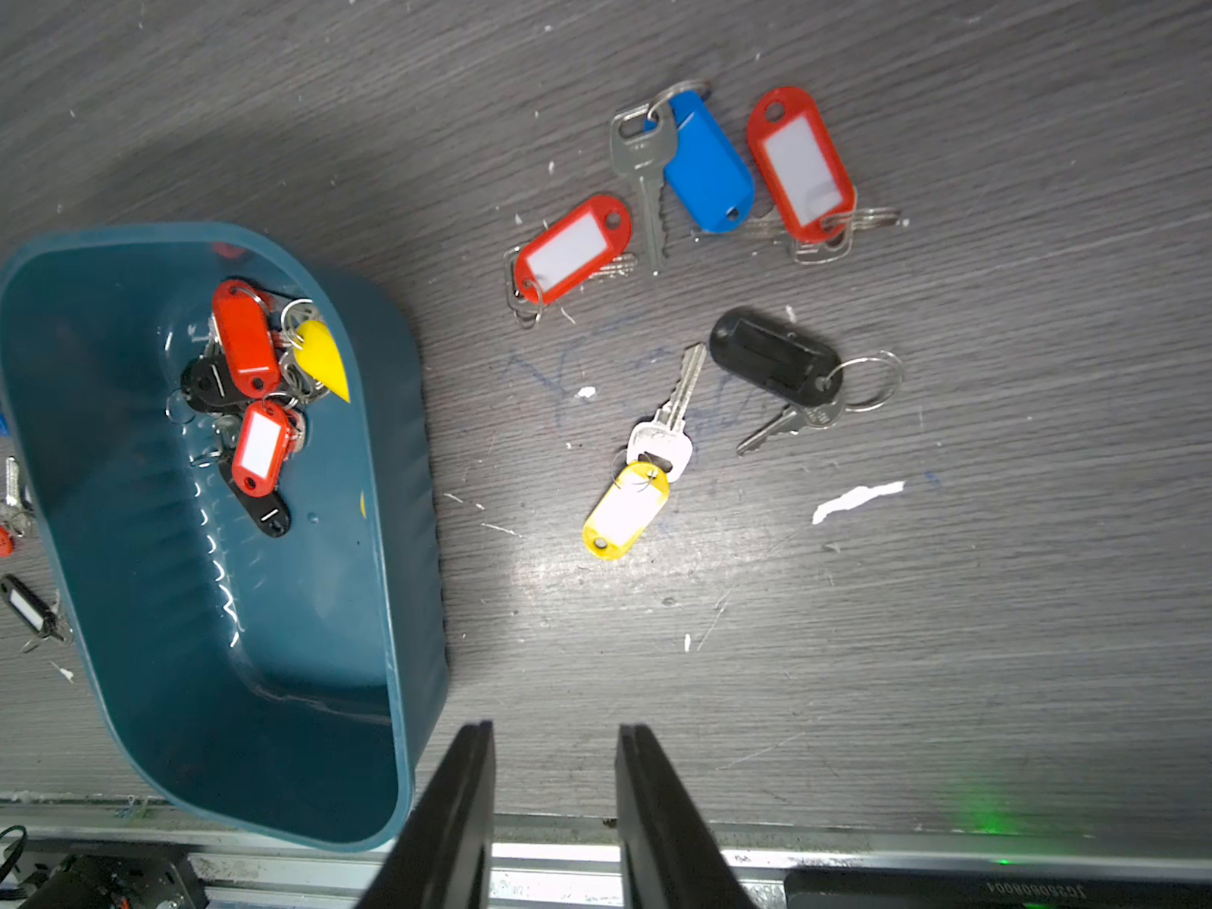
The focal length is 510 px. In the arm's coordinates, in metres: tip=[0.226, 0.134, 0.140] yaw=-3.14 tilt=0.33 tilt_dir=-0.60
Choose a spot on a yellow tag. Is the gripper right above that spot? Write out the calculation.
Yellow tag: pixel (633, 500)
Going straight down, the gripper lands at: (657, 501)
Offset right in the picture ~ -0.010 m
Offset up in the picture ~ 0.000 m
Picture right, in the arm's axes = (cos(yaw), sin(yaw)) = (cos(-3.14), sin(-3.14)) = (-1.000, -0.002)
Picture up, in the arm's axes = (-sin(yaw), cos(yaw)) = (0.002, -1.000)
Move = offset right * picture right + offset up * picture up = -0.010 * (-1.000, -0.002) + 0.000 * (0.002, -1.000) = (0.010, 0.000) m
Target = tip + move = (0.226, 0.134) + (0.010, 0.000) = (0.236, 0.134) m
Length of the move = sqrt(0.010**2 + 0.000**2) = 0.010 m
Lined up (within 0.02 m)? 0.010 < 0.02, so yes
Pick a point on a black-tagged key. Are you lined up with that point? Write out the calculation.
Black-tagged key: pixel (760, 348)
Going straight down, the gripper lands at: (657, 501)
Offset right in the picture ~ 0.035 m
Offset up in the picture ~ 0.060 m
Picture right, in the arm's axes = (cos(yaw), sin(yaw)) = (cos(-3.14), sin(-3.14)) = (-1.000, -0.002)
Picture up, in the arm's axes = (-sin(yaw), cos(yaw)) = (0.002, -1.000)
Move = offset right * picture right + offset up * picture up = 0.035 * (-1.000, -0.002) + 0.060 * (0.002, -1.000) = (-0.035, -0.060) m
Target = tip + move = (0.226, 0.134) + (-0.035, -0.060) = (0.191, 0.074) m
Length of the move = sqrt((-0.035)**2 + (-0.060)**2) = 0.069 m
Lined up (within 0.02 m)? 0.069 >= 0.02, so no
